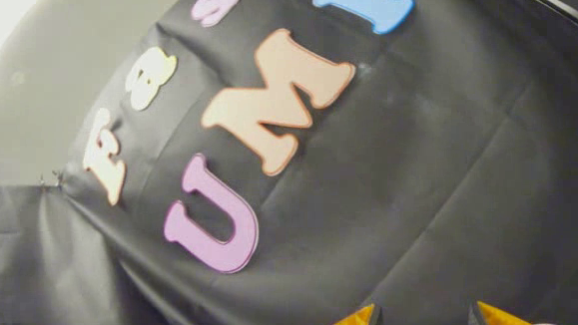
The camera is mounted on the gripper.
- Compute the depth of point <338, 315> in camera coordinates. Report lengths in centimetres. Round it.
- 65 centimetres.
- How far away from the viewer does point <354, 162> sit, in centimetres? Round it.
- 68 centimetres.
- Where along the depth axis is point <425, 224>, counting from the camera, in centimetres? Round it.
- 58 centimetres.
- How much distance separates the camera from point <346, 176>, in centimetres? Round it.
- 68 centimetres.
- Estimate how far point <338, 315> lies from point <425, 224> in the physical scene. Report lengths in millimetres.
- 318 millimetres.
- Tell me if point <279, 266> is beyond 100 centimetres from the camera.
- No.
